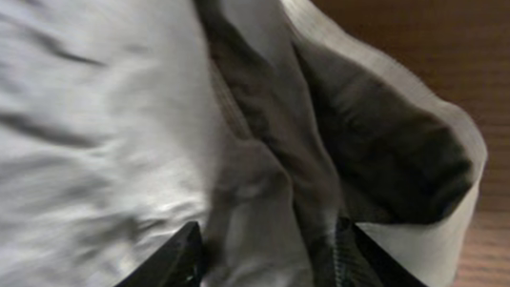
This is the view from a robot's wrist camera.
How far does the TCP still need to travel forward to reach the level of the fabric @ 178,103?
2.8 cm more.
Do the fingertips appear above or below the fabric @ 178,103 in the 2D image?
The fingertips appear below the fabric @ 178,103 in the 2D image.
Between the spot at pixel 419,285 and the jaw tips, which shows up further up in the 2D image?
The jaw tips are further up in the 2D image.
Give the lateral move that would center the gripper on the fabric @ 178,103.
It's 3.0 cm left.
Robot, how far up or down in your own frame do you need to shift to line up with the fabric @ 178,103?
It's 3.6 cm up.
